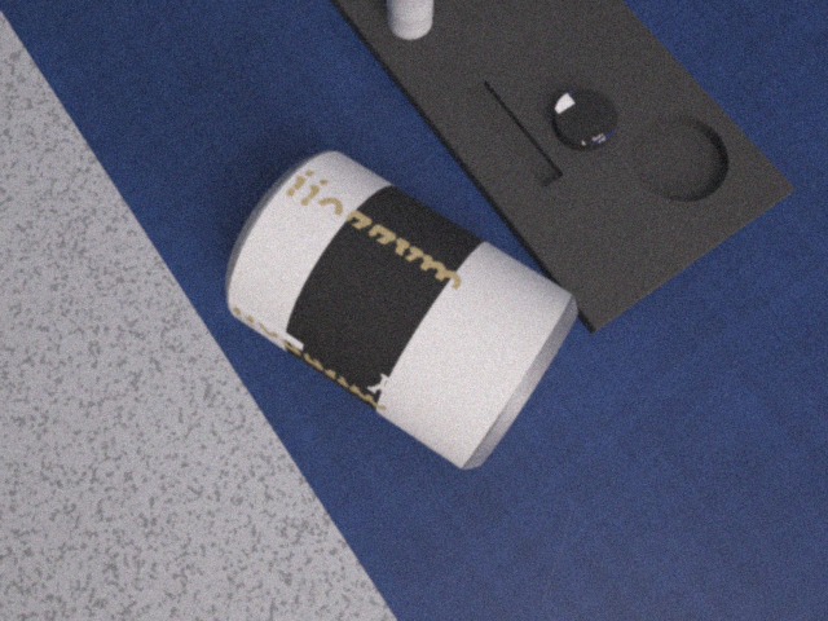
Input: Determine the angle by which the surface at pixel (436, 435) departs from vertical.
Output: 23°
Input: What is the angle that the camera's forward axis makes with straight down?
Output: 16°
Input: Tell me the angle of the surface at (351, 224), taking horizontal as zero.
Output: 9°
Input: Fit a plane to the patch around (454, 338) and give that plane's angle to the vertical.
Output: 78°
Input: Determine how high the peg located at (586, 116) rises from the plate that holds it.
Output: 0.6 centimeters
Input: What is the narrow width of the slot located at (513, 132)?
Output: 1.1 centimeters
